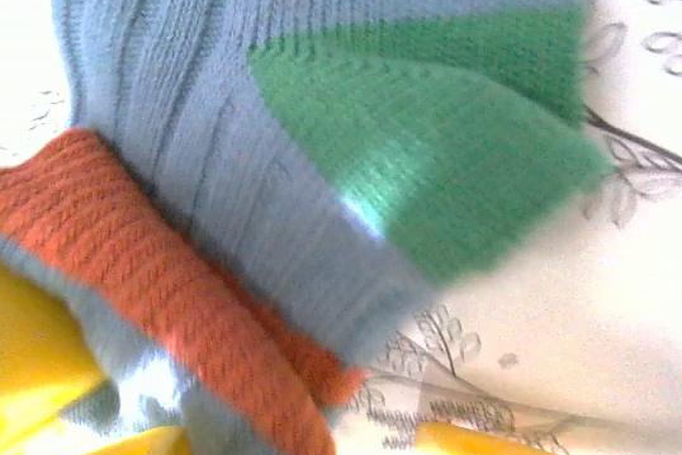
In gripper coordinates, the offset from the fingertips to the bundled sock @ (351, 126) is 0.007 m to the right, 0.058 m up and 0.007 m forward.
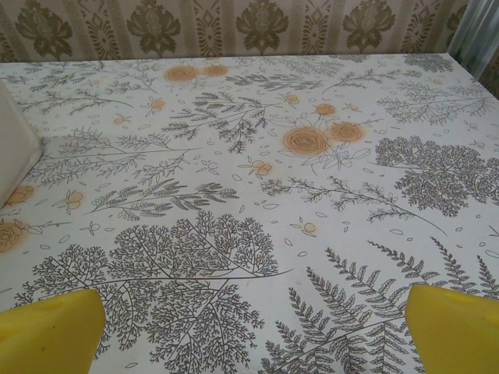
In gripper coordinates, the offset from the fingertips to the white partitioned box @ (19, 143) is 0.180 m to the left, 0.003 m up and 0.158 m forward.
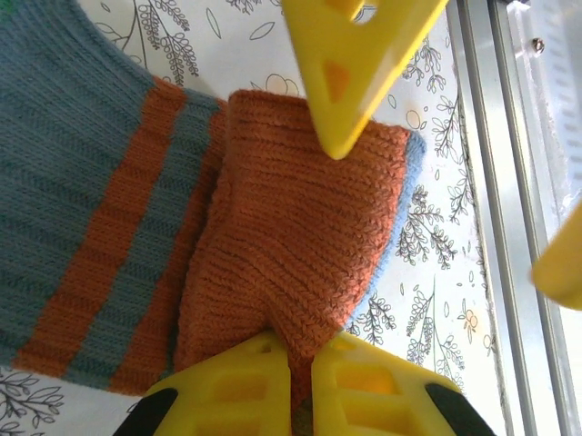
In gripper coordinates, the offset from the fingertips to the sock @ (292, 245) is 0.002 m to the left, 0.032 m up and 0.001 m back.
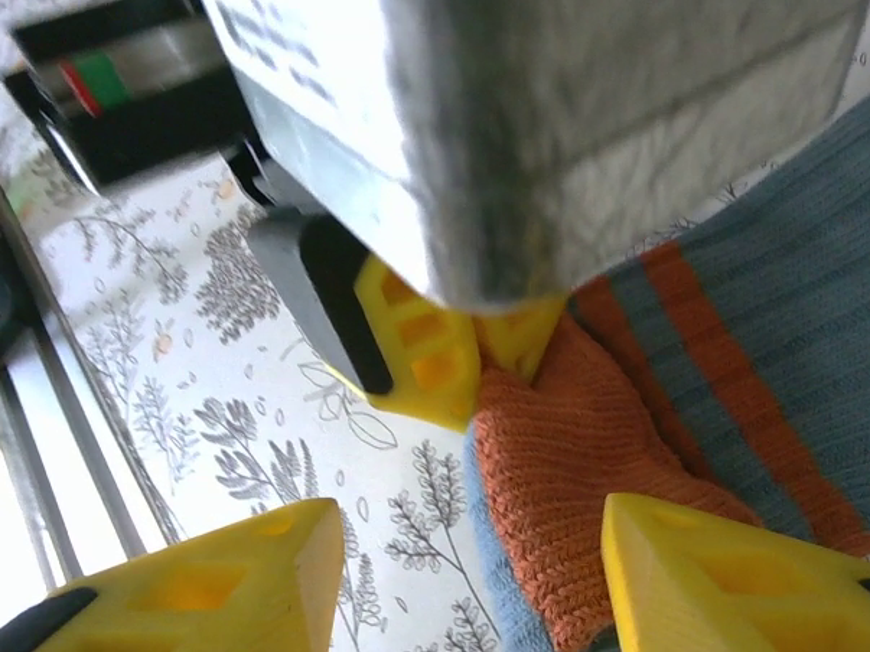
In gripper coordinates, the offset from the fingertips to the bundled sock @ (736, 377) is 0.064 m to the right, 0.000 m up and 0.044 m forward.
